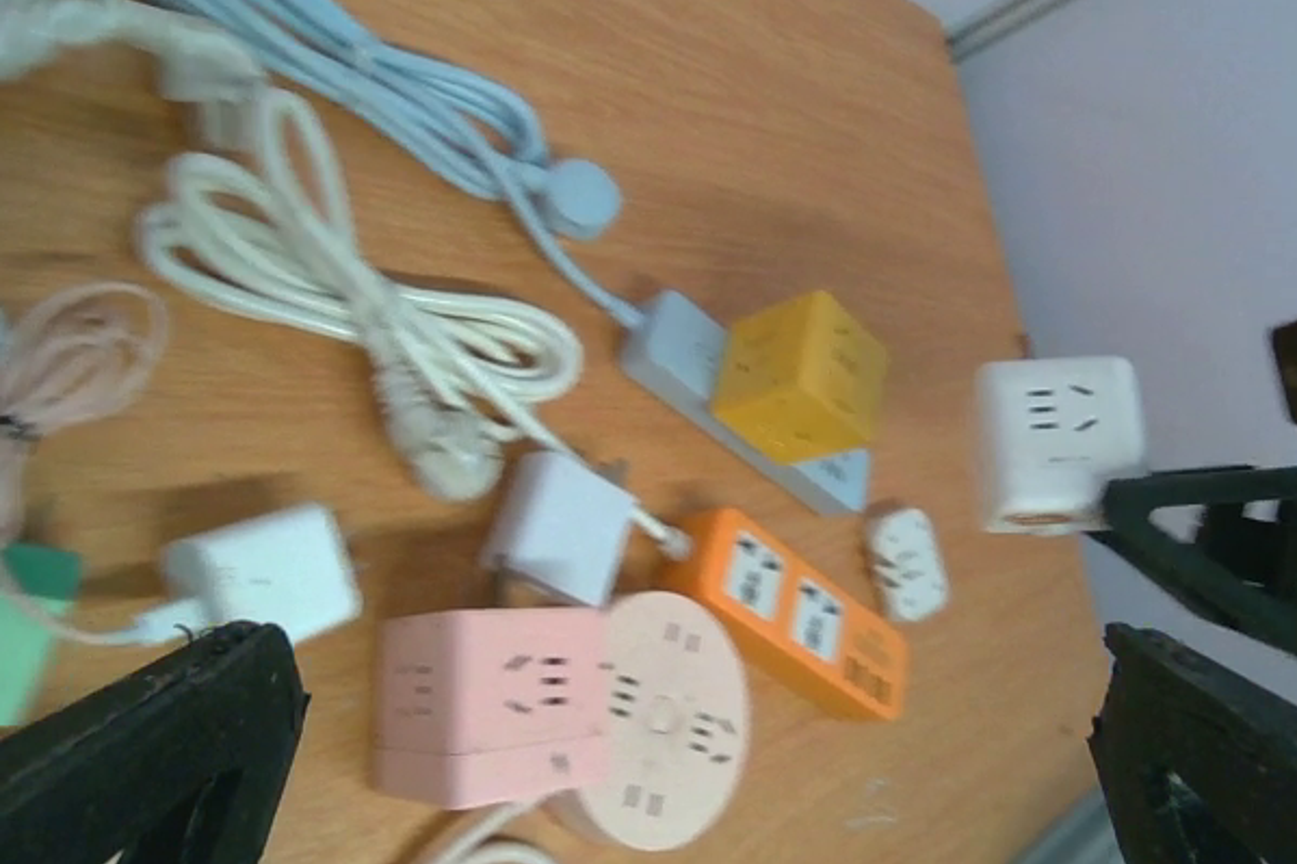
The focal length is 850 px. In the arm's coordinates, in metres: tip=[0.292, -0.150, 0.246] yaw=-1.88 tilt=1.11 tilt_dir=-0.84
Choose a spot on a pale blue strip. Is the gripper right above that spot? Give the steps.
Pale blue strip: at (676, 347)
Going straight down, the gripper lands at: (123, 716)
Gap right in the image ≈ 0.185 m
Gap up in the image ≈ 0.176 m
Image right, in the arm's axes = (cos(yaw), sin(yaw)) = (cos(-1.88), sin(-1.88)) = (-0.304, -0.953)
Image up, in the arm's axes = (-sin(yaw), cos(yaw)) = (0.953, -0.304)
Move = gap right × image right + gap up × image up = 0.185 × (-0.304, -0.953) + 0.176 × (0.953, -0.304) = (0.111, -0.230) m
Goal = tip + move = (0.292, -0.150) + (0.111, -0.230) = (0.403, -0.380) m
Length of the move = √(0.111² + (-0.230)²) = 0.255 m
Lined up (within 0.02 m)? 0.255 ≥ 0.02, so no
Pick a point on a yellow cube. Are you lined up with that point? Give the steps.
Yellow cube: at (802, 373)
Going straight down, the gripper lands at: (123, 716)
Gap right in the image ≈ 0.209 m
Gap up in the image ≈ 0.152 m
Image right, in the arm's axes = (cos(yaw), sin(yaw)) = (cos(-1.88), sin(-1.88)) = (-0.304, -0.953)
Image up, in the arm's axes = (-sin(yaw), cos(yaw)) = (0.953, -0.304)
Move = gap right × image right + gap up × image up = 0.209 × (-0.304, -0.953) + 0.152 × (0.953, -0.304) = (0.081, -0.245) m
Goal = tip + move = (0.292, -0.150) + (0.081, -0.245) = (0.373, -0.395) m
Length of the move = √(0.081² + (-0.245)²) = 0.258 m
Lined up (within 0.02 m)? 0.258 ≥ 0.02, so no
